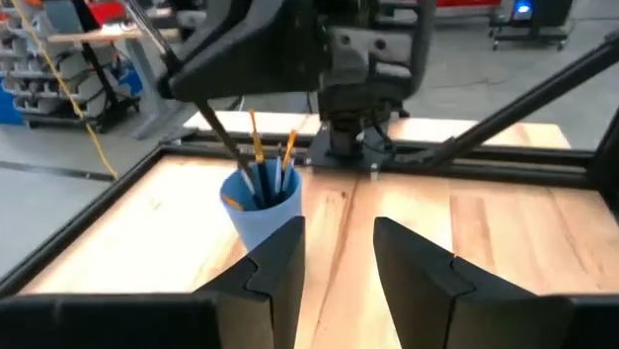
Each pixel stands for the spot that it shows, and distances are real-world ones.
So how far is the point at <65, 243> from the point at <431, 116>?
2.278 m
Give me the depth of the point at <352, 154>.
0.519 m
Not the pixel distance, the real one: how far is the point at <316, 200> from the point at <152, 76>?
2.605 m
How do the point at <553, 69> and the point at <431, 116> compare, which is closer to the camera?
The point at <431, 116>
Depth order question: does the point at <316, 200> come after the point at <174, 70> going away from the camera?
Yes
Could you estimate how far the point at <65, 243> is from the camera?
0.462 m
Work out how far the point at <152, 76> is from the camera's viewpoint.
2.594 m
